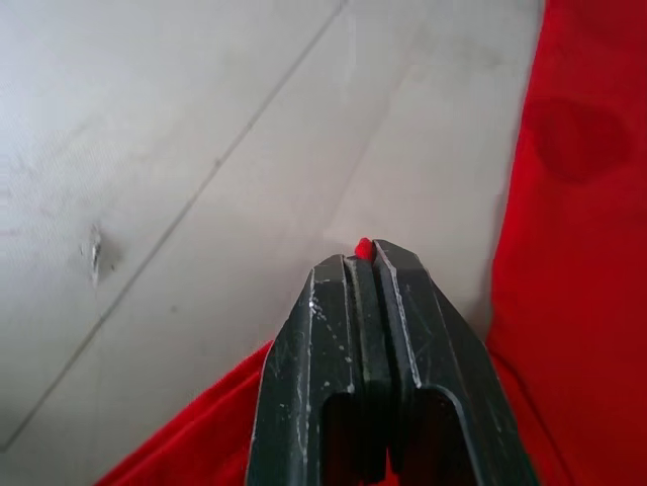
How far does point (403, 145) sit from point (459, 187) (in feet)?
0.078

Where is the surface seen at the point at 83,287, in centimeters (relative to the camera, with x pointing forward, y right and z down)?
(9.9, -6.1, 1.1)

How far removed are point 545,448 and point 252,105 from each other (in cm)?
12.7

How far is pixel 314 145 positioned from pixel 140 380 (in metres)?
0.086

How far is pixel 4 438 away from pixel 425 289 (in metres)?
0.094

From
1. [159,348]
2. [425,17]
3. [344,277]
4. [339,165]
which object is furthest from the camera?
[425,17]

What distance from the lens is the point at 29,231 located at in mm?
106

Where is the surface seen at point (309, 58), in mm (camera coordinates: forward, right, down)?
(148, -5, -69)

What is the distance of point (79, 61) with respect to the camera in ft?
0.450

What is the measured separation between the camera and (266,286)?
0.106m

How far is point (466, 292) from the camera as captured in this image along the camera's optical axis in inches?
4.18

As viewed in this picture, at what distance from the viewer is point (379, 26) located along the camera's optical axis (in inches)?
6.29

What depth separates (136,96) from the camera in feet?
0.436

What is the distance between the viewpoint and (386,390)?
58 millimetres

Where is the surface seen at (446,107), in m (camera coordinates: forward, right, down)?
(0.147, 0.045, -0.050)

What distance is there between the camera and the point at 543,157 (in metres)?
0.138

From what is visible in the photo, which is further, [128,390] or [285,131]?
[285,131]

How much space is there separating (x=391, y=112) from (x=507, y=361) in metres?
0.091

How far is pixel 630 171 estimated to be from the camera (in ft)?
0.438

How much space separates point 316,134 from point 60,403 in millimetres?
103

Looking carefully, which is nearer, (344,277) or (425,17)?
(344,277)

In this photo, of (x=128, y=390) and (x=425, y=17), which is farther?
(x=425, y=17)

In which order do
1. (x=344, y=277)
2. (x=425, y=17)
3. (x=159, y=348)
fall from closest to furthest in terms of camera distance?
(x=344, y=277), (x=159, y=348), (x=425, y=17)
